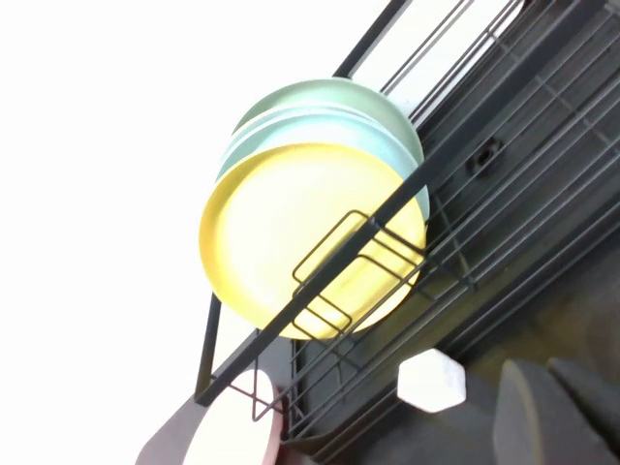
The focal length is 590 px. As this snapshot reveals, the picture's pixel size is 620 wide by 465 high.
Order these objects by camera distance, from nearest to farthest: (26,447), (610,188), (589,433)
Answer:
(589,433) < (610,188) < (26,447)

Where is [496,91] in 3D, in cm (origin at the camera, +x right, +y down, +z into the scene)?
(11.0, -9.0, 34.3)

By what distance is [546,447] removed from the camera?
85 millimetres

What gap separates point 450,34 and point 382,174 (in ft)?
0.922

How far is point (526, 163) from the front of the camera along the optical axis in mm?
489

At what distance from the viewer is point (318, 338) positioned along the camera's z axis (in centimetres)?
53.8

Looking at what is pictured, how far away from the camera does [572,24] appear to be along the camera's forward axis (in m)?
0.324

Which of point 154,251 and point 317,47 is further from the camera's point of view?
point 154,251

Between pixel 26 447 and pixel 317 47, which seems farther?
pixel 26 447

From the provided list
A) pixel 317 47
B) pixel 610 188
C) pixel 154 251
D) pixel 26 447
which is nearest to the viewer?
pixel 610 188

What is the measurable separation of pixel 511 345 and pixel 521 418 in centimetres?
33.5

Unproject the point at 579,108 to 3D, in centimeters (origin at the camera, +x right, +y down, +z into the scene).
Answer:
(21.6, -10.9, 47.1)

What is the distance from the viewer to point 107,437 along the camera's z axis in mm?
923

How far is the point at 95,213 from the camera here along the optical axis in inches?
28.40

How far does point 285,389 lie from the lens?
560mm

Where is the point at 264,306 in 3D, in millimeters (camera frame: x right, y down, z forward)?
(-39, 56, 542)

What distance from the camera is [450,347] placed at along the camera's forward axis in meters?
0.452

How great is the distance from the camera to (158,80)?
2.120 ft

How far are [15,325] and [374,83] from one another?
0.563 m

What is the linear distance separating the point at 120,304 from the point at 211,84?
32.9 cm

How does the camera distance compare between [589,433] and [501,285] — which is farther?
[501,285]

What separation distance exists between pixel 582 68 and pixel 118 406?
759mm

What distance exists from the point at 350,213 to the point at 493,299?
134 millimetres
